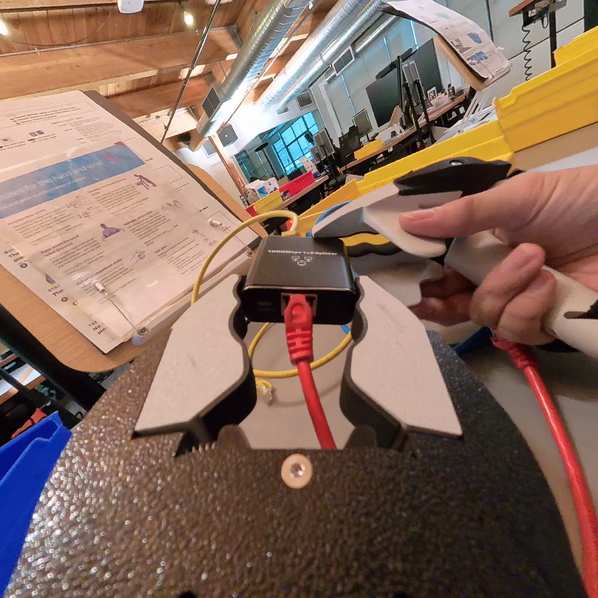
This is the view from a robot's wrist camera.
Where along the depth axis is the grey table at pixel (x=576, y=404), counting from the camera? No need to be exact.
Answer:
About 14cm from the camera.
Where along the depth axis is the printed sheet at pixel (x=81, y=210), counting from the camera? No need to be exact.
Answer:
About 35cm from the camera.
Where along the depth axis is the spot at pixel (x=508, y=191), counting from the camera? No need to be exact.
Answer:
About 12cm from the camera.
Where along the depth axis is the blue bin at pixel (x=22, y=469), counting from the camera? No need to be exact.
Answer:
About 17cm from the camera.
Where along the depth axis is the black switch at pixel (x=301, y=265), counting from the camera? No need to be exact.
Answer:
About 13cm from the camera.
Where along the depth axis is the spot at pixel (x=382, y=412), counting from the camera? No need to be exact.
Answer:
About 6cm from the camera.
